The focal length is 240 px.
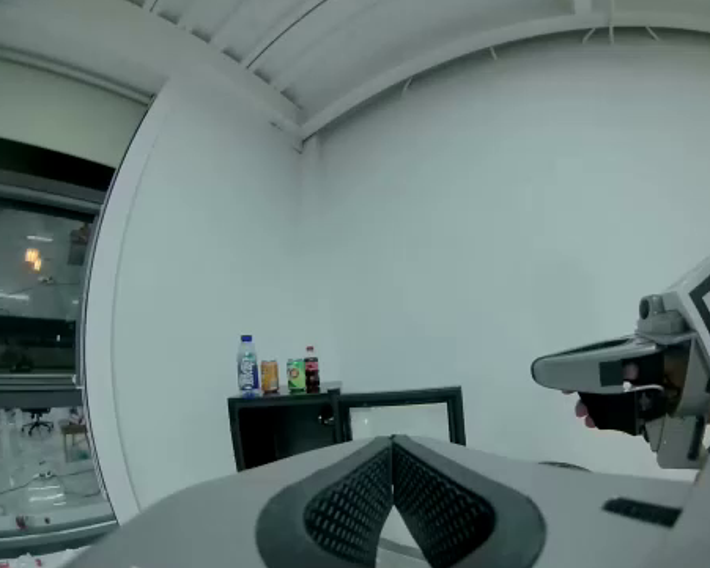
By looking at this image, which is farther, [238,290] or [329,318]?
[329,318]

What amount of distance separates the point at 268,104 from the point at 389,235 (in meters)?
1.209

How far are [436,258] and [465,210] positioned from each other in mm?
269

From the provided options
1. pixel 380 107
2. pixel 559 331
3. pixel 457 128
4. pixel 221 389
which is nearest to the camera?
pixel 559 331

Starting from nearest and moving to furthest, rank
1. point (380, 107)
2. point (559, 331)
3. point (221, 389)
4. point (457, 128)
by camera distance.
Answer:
point (559, 331) < point (221, 389) < point (457, 128) < point (380, 107)

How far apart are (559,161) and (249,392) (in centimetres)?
159.7

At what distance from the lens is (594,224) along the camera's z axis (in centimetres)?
70.0

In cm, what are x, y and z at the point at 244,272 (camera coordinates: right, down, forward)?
(-55.7, -6.3, 116.9)

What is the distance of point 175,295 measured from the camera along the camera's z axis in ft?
2.888

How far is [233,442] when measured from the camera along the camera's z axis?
2.135 ft

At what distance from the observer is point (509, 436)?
2.434 ft

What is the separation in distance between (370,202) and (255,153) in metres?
0.789

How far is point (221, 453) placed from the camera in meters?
0.817

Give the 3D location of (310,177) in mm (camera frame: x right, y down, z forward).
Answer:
(-308, -737, 1587)

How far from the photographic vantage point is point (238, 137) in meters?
1.280

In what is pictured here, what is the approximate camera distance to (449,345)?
96.1 centimetres

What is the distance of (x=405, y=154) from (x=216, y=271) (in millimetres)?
1147

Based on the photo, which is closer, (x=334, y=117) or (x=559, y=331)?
(x=559, y=331)

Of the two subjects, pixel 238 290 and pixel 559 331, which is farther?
pixel 238 290

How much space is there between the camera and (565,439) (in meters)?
0.611

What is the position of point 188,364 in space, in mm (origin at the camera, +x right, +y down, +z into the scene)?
(-693, 310, 848)

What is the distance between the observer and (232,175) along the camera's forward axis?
1211 millimetres

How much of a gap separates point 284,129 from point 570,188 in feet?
5.846
